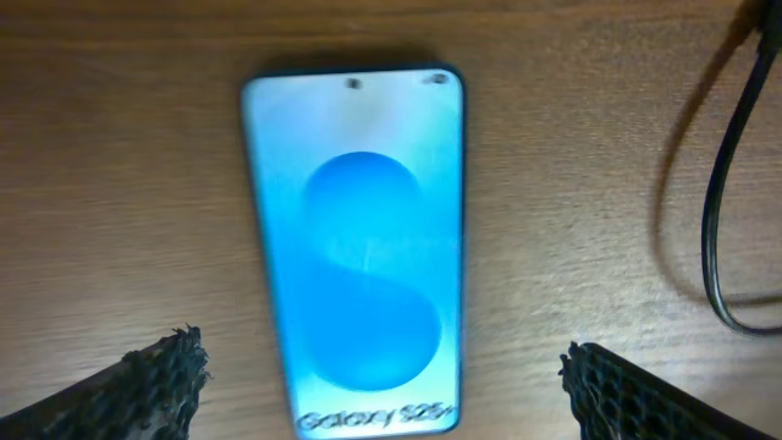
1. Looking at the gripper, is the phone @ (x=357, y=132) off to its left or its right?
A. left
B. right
A
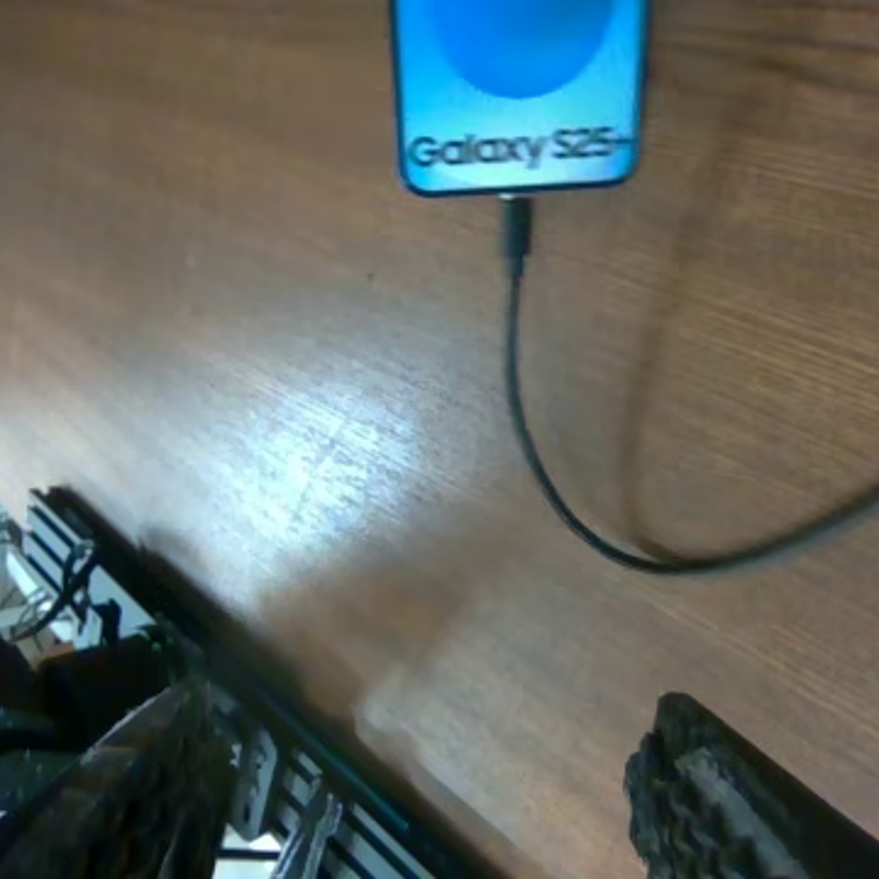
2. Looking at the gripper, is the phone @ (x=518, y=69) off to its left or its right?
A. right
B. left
A
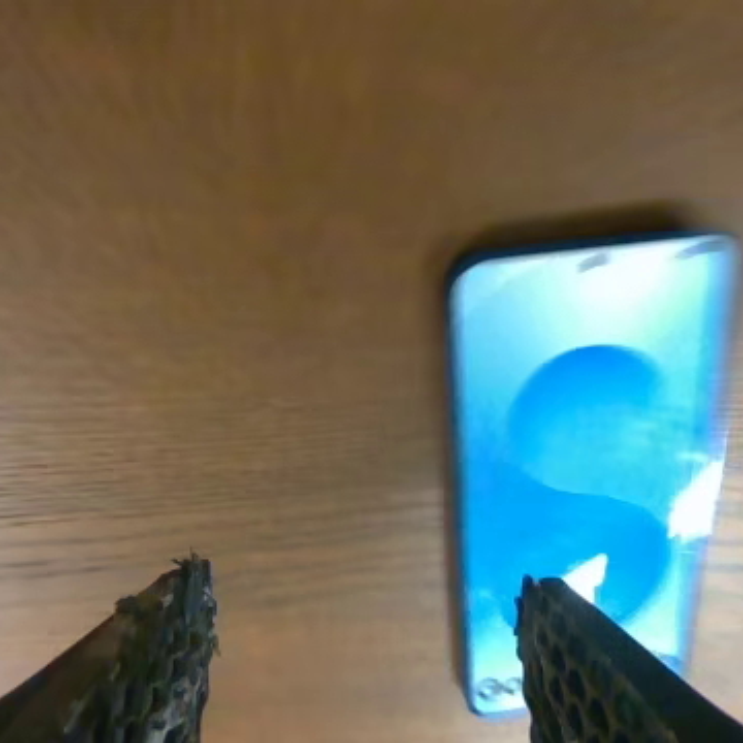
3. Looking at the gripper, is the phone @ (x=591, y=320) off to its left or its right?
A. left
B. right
B
